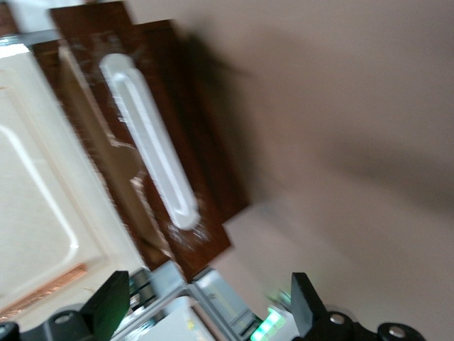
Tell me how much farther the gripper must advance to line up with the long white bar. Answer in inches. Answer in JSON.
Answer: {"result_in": 6.1}
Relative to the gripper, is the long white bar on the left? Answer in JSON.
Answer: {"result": true}
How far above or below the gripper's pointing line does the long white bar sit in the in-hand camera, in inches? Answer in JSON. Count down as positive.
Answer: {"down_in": -2.5}
